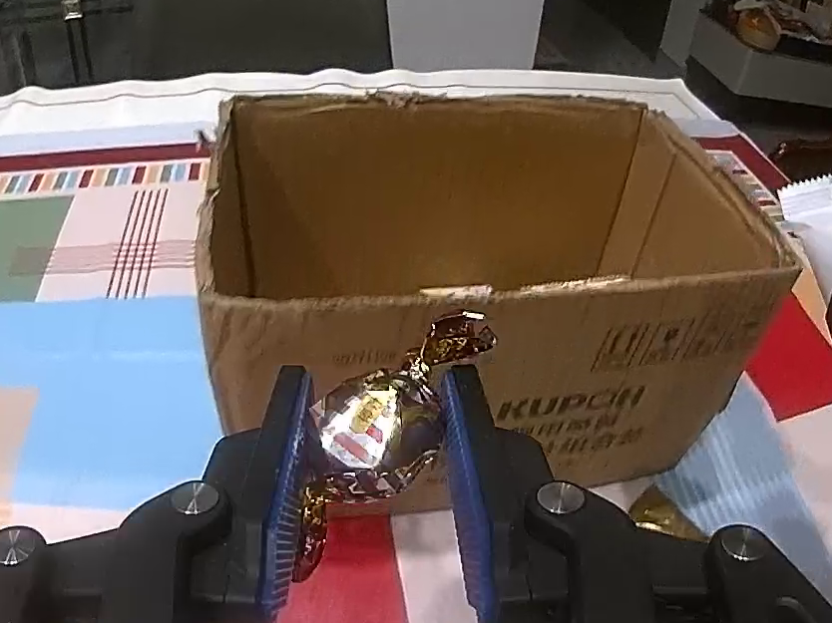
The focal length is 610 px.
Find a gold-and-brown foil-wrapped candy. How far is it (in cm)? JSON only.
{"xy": [380, 425], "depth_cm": 10.7}
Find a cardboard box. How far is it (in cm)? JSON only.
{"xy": [385, 236], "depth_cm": 34.9}
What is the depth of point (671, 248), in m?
0.304
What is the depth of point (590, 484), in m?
0.285
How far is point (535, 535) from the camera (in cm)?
7.3
